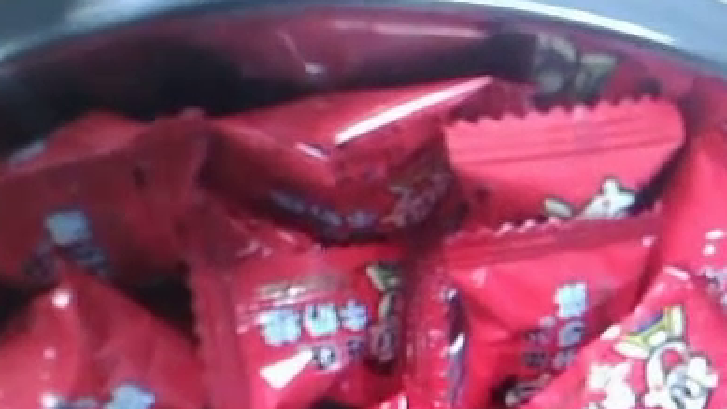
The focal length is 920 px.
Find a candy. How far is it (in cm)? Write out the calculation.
Pixel: (565, 161)
Opposite edges: (457, 174), (672, 153)
Span in pixels = √((672 - 457)² + (174 - 153)²) = 216 px
Real span ≈ 2.7 cm
Depth = focal length × real span / span in pixels = 920 × 2.7 / 216 = 11.5 cm
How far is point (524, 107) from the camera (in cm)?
11.1
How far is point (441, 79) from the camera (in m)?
0.114
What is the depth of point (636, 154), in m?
0.113
